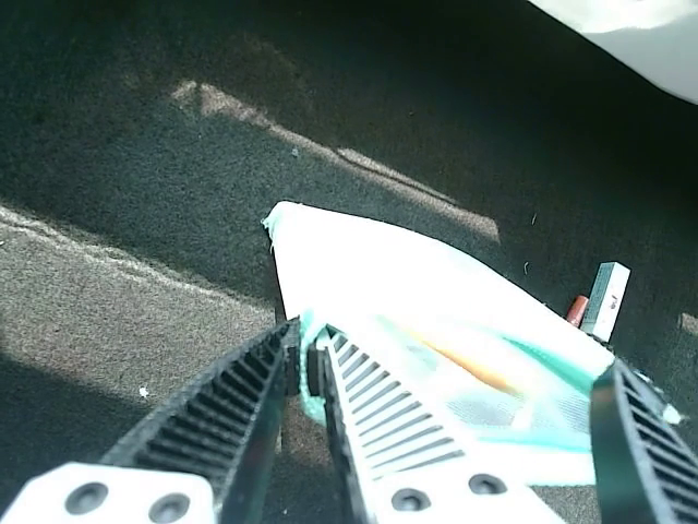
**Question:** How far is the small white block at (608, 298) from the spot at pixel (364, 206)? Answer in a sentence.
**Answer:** Measured in 3D, the distance from the small white block at (608, 298) to the spot at pixel (364, 206) is 19.0 cm.

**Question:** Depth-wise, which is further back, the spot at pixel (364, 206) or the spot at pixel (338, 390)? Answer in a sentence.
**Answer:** Of the spot at pixel (364, 206) and the spot at pixel (338, 390), the camera is farther from the spot at pixel (364, 206).

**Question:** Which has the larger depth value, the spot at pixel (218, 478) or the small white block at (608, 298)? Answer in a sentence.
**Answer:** Of the spot at pixel (218, 478) and the small white block at (608, 298), the more distant from the viewpoint is the small white block at (608, 298).

